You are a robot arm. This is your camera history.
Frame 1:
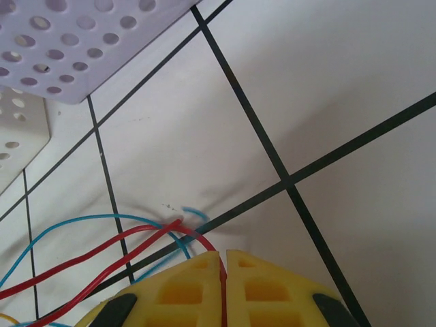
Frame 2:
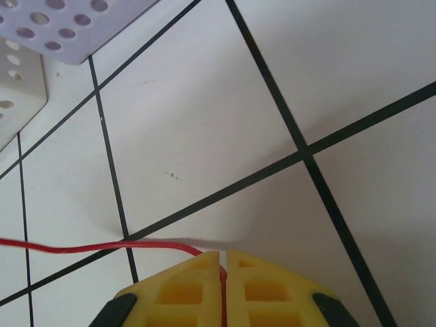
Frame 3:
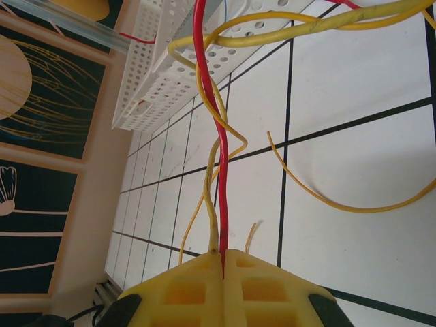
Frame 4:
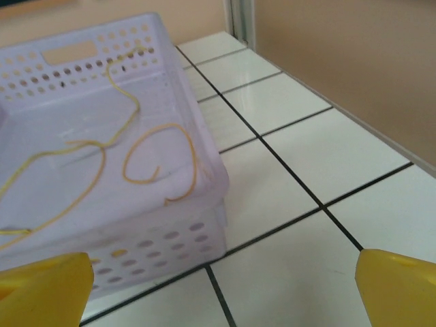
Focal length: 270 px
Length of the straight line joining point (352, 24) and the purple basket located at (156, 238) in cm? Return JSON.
{"estimate_cm": 31.5}

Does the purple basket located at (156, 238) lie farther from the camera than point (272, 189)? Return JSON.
{"estimate": false}

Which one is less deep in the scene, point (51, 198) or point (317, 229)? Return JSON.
{"estimate": "point (317, 229)"}

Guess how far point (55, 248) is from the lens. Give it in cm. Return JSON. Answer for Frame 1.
{"estimate_cm": 18.9}

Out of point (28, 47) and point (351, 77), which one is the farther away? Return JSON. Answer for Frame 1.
{"estimate": "point (28, 47)"}

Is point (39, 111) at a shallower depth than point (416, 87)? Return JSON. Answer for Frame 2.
{"estimate": false}

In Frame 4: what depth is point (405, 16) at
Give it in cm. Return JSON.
{"estimate_cm": 25.0}

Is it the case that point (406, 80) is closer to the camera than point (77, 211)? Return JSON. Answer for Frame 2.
{"estimate": true}

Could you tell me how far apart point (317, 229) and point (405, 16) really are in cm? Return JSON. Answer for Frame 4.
{"estimate_cm": 22.0}

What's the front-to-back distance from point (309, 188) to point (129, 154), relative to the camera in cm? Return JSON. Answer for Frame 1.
{"estimate_cm": 5.9}

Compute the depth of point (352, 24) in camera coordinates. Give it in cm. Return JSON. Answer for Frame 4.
{"estimate_cm": 30.3}

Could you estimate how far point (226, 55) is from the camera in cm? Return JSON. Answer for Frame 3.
{"estimate_cm": 28.6}

